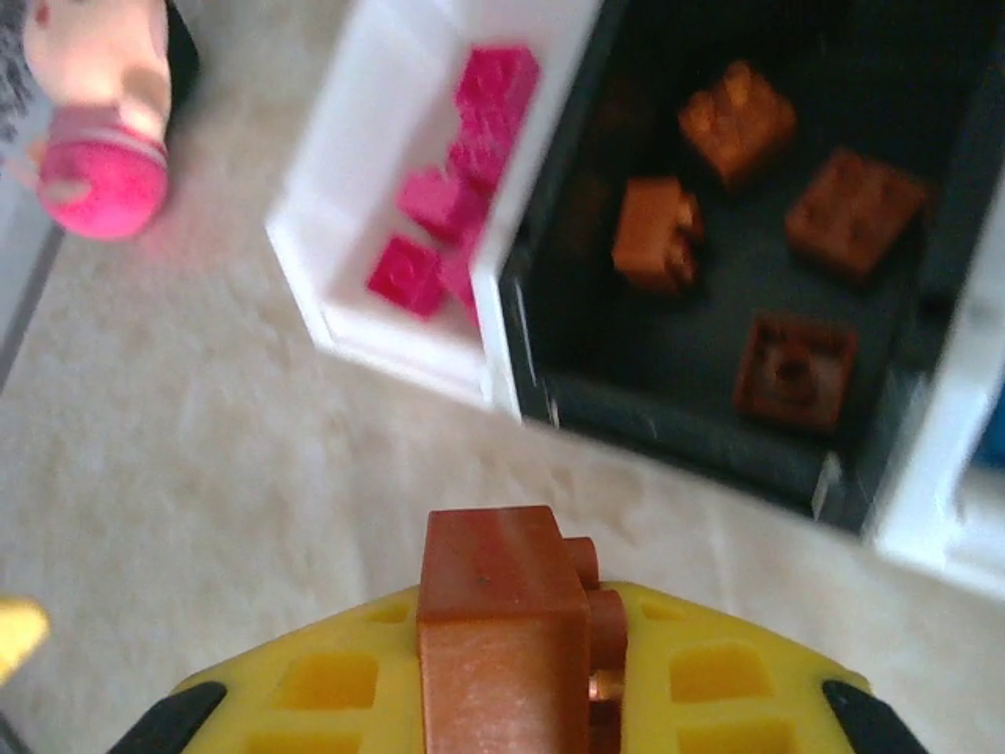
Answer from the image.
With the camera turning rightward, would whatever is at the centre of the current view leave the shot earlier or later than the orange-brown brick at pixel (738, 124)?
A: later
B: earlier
B: earlier

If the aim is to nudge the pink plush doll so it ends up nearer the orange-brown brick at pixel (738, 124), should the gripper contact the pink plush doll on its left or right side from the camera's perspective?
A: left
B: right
A: left

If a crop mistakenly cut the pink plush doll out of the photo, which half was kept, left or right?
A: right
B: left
A: right

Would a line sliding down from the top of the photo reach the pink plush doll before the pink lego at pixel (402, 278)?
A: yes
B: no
A: yes

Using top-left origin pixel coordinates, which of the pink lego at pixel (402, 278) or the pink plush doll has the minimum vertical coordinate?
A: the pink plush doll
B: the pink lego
A: the pink plush doll

